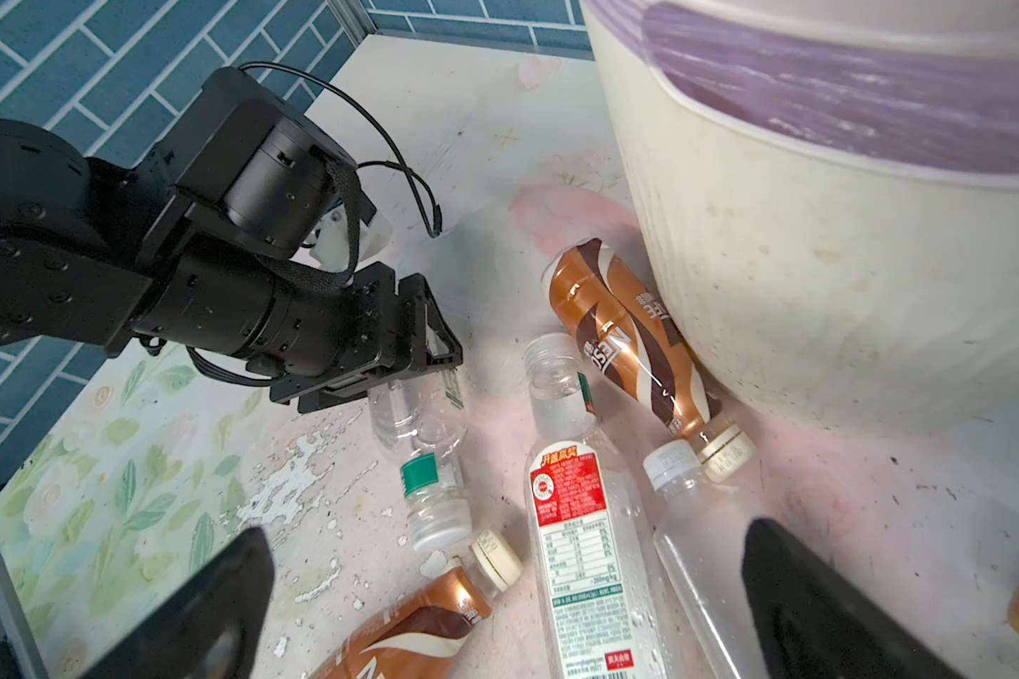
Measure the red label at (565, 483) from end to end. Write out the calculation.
True size: about 4.0 cm
Opposite edges: (531, 492), (599, 476)
Apparent size = sqrt((599 - 531)^2 + (492 - 476)^2) = 70 px
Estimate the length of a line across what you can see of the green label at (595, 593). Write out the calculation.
True size: about 3.8 cm
Opposite edges: (551, 603), (622, 588)
Apparent size = sqrt((622 - 551)^2 + (603 - 588)^2) = 73 px
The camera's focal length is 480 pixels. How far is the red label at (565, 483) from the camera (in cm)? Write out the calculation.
Depth = focal length * true size / apparent size = 480 * 4.0 / 70 = 27.4 cm
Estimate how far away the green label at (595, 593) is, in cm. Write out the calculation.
Depth = focal length * true size / apparent size = 480 * 3.8 / 73 = 25.0 cm
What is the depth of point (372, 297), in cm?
29.4
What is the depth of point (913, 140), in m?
0.095
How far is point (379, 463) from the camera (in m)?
0.383
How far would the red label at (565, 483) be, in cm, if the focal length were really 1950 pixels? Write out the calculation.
Depth = focal length * true size / apparent size = 1950 * 4.0 / 70 = 111.4 cm
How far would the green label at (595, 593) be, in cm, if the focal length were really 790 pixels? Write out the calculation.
Depth = focal length * true size / apparent size = 790 * 3.8 / 73 = 41.1 cm
